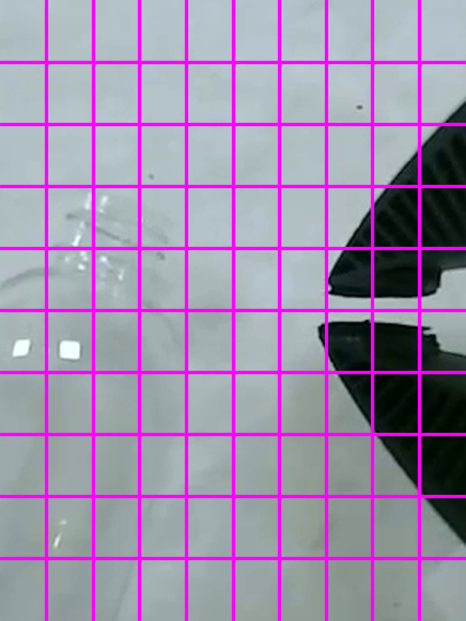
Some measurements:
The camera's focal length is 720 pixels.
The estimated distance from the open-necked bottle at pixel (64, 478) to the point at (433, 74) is one hundred twenty millimetres.
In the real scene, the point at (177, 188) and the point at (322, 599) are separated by ninety-three millimetres, point to point.
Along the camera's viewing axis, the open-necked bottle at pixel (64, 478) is one hundred sixty-one millimetres out.
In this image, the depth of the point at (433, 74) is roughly one hundred fifty-three millimetres.
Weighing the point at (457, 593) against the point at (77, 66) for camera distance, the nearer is the point at (457, 593).
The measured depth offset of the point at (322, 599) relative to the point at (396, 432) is thirty-six millimetres.
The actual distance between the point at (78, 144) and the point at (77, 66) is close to nineteen millimetres.
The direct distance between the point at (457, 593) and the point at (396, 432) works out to fifty-three millimetres.
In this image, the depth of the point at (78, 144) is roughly one hundred sixty-seven millimetres.
